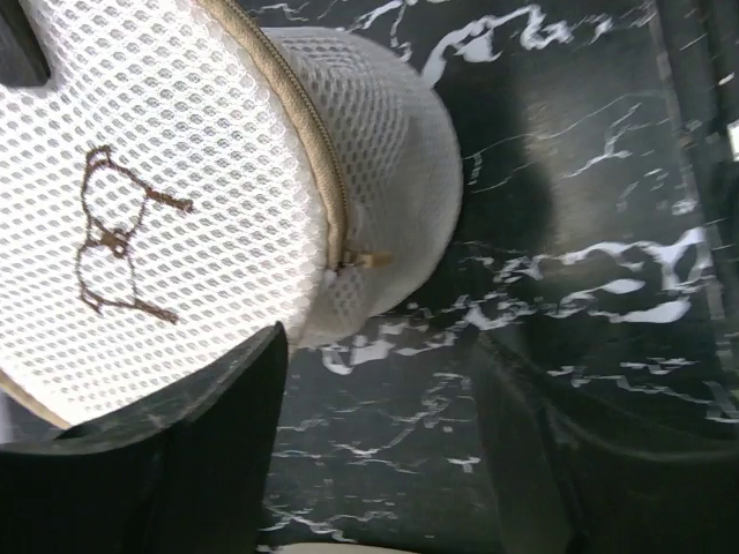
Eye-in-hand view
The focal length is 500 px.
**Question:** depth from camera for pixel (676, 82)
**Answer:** 21.2 centimetres

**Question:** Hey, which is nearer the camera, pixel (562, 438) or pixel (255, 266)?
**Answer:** Pixel (562, 438)

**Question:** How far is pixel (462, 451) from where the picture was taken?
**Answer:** 27.2 centimetres

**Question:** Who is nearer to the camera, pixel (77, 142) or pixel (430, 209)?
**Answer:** Pixel (77, 142)

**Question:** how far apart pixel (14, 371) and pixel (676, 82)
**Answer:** 29.0 centimetres

